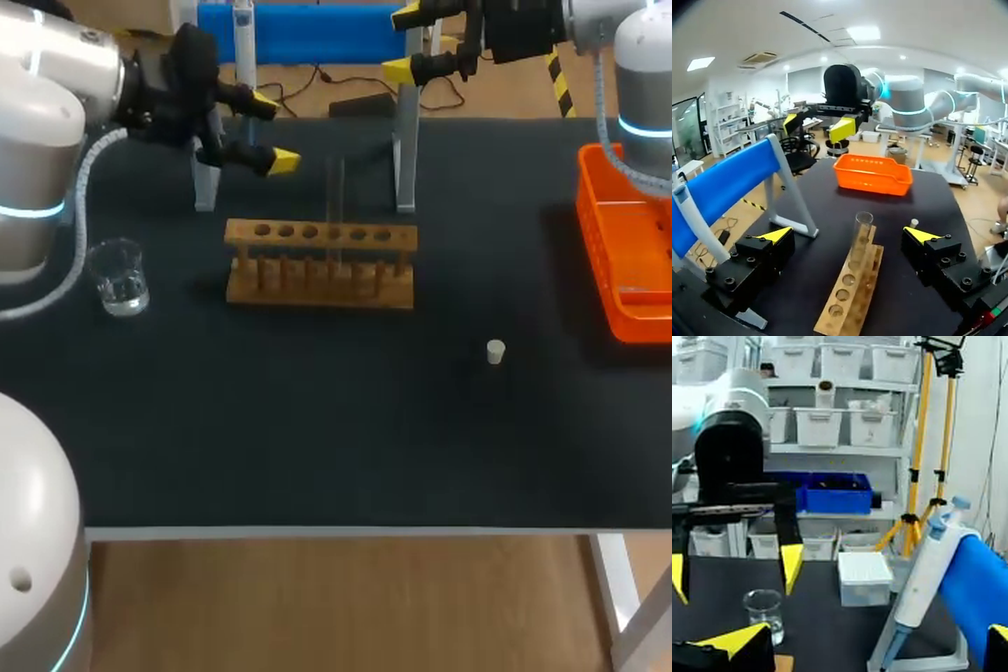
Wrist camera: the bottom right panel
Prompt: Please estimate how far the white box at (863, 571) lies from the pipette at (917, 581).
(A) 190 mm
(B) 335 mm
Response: B

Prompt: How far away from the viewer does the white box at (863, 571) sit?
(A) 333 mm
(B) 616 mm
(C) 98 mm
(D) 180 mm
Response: B

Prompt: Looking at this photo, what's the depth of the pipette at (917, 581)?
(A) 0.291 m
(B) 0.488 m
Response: A

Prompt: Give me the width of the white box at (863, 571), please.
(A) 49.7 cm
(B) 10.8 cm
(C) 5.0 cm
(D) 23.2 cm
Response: B

